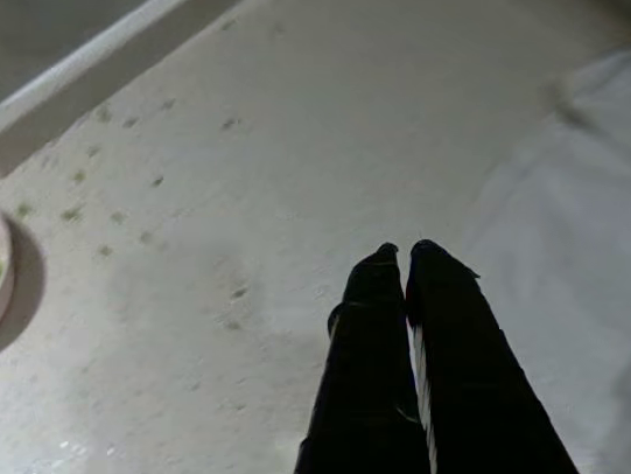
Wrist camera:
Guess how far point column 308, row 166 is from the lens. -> Roughly 56.5 cm from the viewpoint.
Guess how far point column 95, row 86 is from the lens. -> Roughly 56.9 cm from the viewpoint.
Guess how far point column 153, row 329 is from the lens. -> Roughly 49.9 cm from the viewpoint.
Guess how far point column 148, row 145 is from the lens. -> Roughly 56.8 cm from the viewpoint.
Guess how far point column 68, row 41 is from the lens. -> Roughly 54.1 cm from the viewpoint.
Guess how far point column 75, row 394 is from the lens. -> Roughly 47.6 cm from the viewpoint.
